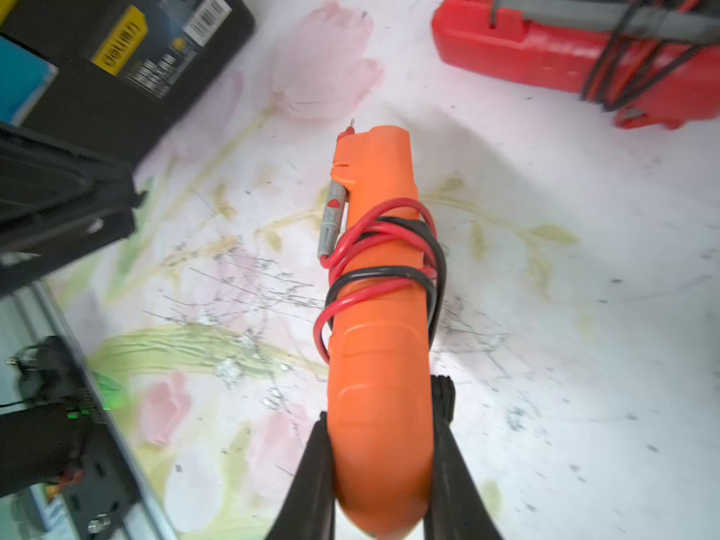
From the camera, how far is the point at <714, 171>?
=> about 16.0 cm
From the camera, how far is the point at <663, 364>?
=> about 15.9 cm
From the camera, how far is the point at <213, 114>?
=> about 31.3 cm
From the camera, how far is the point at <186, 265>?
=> about 30.1 cm
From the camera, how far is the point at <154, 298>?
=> about 31.3 cm
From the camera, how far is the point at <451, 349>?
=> about 20.2 cm
